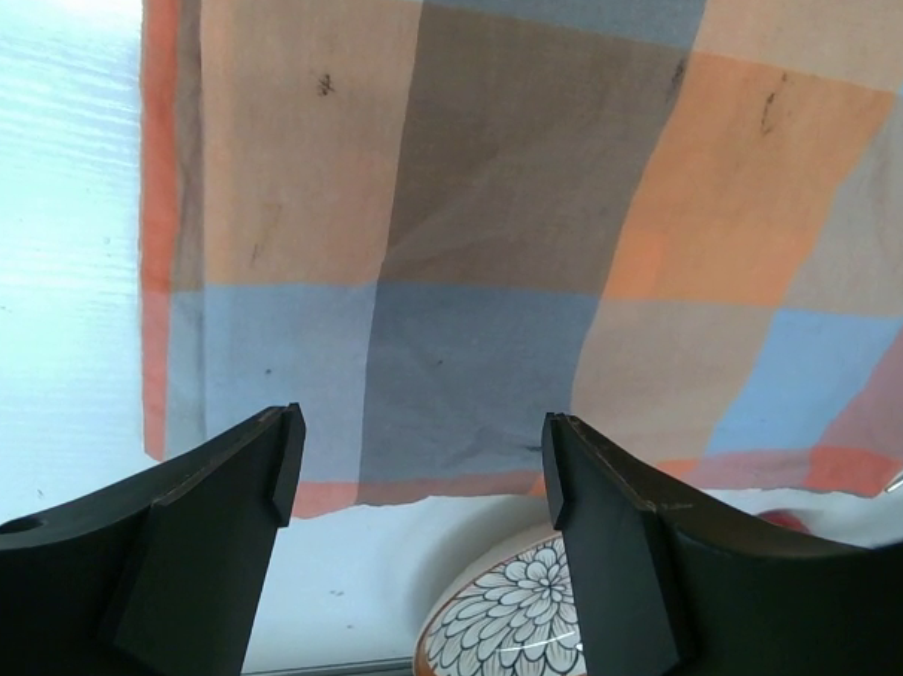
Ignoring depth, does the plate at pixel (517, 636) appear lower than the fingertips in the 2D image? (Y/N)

Y

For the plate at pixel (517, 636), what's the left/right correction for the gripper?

right by 61 millimeters

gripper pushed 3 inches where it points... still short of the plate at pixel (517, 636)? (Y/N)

N

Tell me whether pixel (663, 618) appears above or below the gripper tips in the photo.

below

